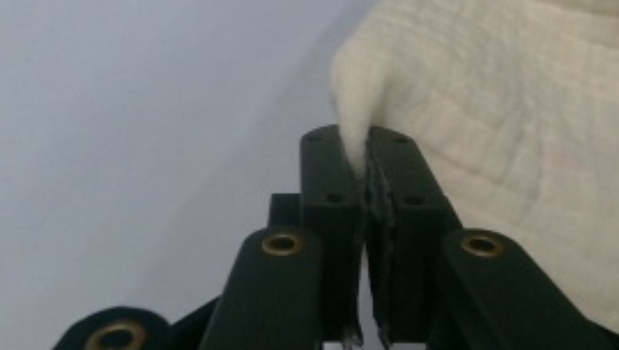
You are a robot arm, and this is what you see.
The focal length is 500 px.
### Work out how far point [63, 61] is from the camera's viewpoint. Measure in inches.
Approximately 8.1 inches.

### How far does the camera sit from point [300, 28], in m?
Maybe 0.207 metres.

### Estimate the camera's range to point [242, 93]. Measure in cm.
The camera is 19.2 centimetres from point [242, 93].

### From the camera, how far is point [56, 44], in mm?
Somewhere near 209 millimetres.

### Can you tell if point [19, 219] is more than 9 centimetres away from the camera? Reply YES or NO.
YES

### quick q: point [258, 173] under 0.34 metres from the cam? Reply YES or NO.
YES

